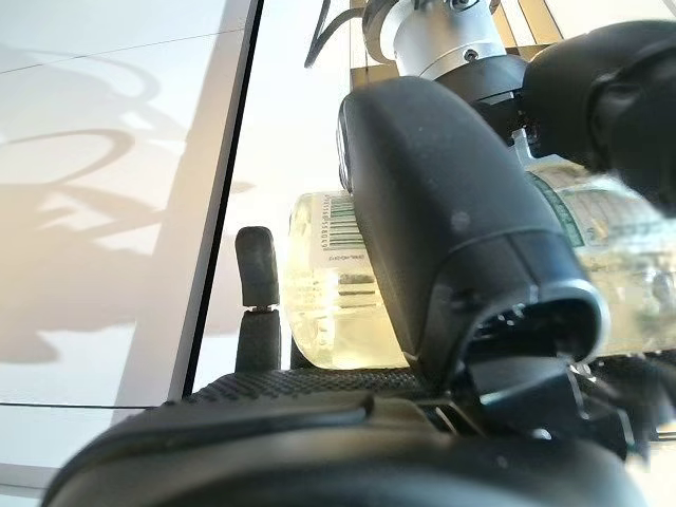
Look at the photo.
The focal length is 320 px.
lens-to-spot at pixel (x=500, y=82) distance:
14.6 centimeters.
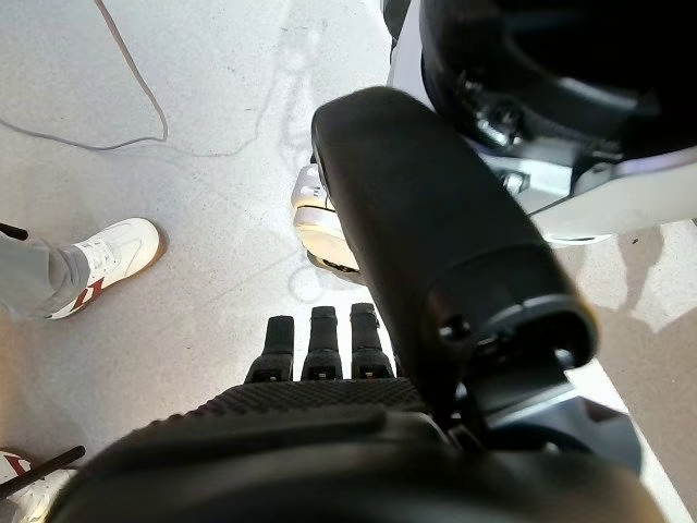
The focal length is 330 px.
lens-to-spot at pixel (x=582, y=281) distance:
70.7 centimeters.
